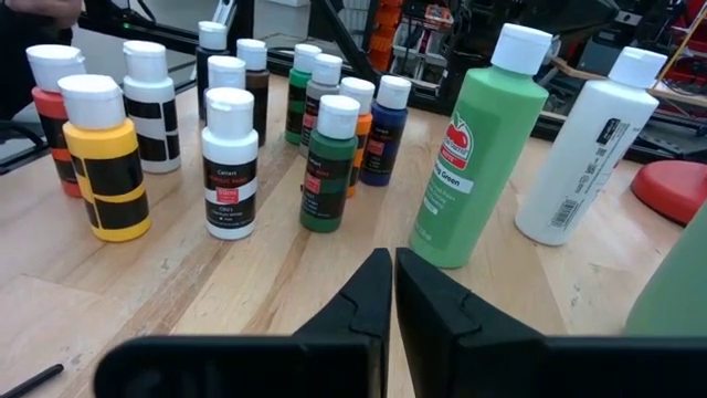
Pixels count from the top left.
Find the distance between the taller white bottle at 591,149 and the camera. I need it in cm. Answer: 27.0 cm
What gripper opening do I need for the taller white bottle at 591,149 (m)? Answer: 0.047 m
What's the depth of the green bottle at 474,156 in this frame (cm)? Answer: 21.8 cm
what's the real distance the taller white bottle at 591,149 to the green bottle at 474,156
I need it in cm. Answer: 11.9 cm
